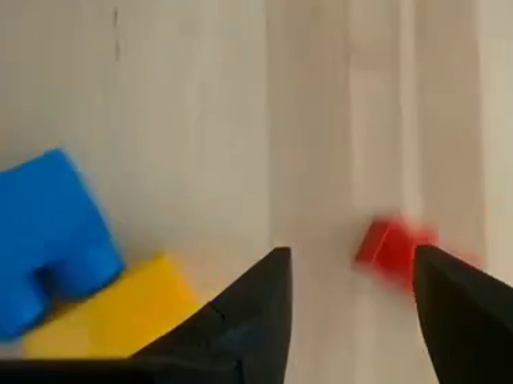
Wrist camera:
<question>How far should the hand move laterally to line up with the red brick near <394, 248>? Use a full sentence.</question>
<answer>I need to move sideways to line up with the red brick near <394, 248>, and the move is 1.5 in to the right.</answer>
<question>how far in front of the tool tip is the red brick near <394, 248>, along the approach
Use a full sentence.</question>
<answer>Measured along the approach axis, the fingertips are short of the red brick near <394, 248> by 4.8 in.</answer>
